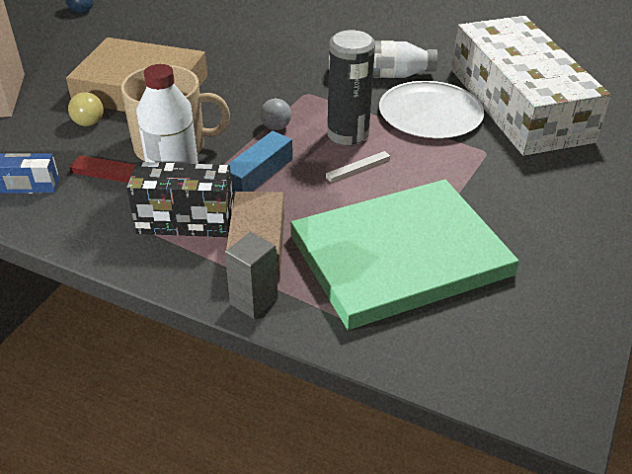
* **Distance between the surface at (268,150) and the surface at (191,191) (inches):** 6 inches
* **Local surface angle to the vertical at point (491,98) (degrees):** 0°
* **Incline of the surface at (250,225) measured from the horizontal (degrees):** 0°
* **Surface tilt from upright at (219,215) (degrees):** 0°
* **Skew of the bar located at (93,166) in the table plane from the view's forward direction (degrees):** 76°
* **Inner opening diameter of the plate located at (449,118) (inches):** 5 inches
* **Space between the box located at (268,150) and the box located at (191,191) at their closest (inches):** 1 inch
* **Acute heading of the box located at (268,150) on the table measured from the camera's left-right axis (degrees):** 54°
